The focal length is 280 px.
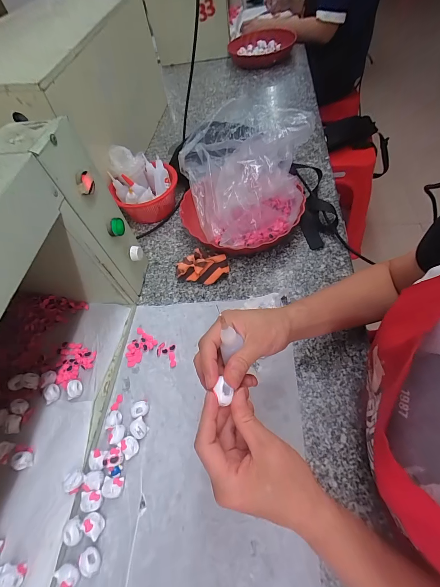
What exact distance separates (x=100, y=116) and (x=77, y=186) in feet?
2.54

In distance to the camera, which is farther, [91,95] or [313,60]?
[313,60]

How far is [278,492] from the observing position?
0.686 ft

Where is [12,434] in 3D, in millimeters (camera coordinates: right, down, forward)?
(-299, 203, 400)

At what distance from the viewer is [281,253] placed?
539 mm

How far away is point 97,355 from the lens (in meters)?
0.44

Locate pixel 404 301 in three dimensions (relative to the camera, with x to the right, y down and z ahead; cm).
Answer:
(17.7, 0.8, 26.6)

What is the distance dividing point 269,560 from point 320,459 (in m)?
0.12

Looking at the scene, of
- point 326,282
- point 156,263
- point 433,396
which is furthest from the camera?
point 156,263

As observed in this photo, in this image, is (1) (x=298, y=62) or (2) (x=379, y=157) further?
(2) (x=379, y=157)

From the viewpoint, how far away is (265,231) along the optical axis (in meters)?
0.52

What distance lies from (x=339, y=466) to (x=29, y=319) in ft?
1.76

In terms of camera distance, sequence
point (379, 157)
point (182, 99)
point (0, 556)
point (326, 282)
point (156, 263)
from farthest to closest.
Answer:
1. point (379, 157)
2. point (182, 99)
3. point (156, 263)
4. point (326, 282)
5. point (0, 556)

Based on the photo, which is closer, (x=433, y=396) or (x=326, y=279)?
(x=433, y=396)

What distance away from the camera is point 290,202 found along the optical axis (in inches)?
21.79

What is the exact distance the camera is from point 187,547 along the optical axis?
321mm

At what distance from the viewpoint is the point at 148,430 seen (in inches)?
15.56

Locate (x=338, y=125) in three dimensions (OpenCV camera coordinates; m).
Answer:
(0.464, -0.657, 1.082)

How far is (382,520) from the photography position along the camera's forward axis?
312mm

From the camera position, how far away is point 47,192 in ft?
1.00

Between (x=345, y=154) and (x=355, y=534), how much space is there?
118.2 cm

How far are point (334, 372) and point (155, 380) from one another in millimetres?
272

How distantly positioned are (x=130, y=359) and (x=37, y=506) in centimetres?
20.9
